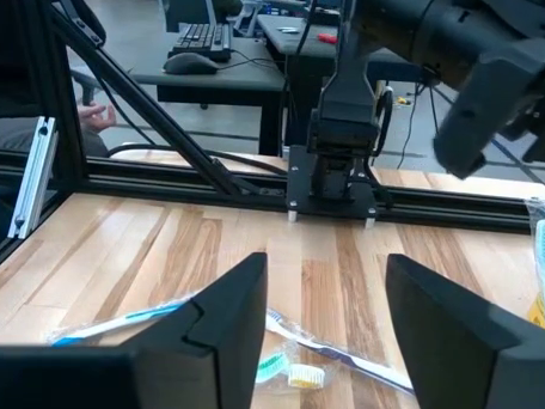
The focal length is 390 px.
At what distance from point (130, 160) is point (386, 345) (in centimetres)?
44.4

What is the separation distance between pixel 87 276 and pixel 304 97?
0.65 metres

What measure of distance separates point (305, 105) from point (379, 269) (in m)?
0.56

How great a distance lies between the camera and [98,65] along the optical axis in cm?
45.8

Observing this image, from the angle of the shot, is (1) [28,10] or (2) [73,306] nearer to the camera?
(2) [73,306]

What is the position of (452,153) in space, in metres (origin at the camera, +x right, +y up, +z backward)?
(0.074, 0.021, -0.155)

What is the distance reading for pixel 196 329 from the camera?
0.07 meters

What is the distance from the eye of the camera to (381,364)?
0.34m

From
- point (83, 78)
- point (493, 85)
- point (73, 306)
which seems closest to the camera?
point (493, 85)

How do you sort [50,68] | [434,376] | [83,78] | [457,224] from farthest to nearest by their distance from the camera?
[457,224], [83,78], [50,68], [434,376]

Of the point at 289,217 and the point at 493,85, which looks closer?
the point at 493,85

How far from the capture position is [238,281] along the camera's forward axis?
8.6 centimetres

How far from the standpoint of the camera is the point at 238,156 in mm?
679

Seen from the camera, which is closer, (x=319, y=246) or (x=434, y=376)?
(x=434, y=376)

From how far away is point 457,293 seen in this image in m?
0.08

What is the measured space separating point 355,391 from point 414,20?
27.9cm

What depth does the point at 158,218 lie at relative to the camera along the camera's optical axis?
0.51 metres

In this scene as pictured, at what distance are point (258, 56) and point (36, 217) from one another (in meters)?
0.76

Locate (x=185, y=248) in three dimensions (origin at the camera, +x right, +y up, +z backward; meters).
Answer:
(-0.102, -0.051, -0.464)

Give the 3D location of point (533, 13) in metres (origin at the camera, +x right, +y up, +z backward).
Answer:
(0.123, 0.090, -0.175)

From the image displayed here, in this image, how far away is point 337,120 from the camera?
0.46 meters

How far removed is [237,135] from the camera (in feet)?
7.30

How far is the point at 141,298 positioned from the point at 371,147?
31.8 centimetres
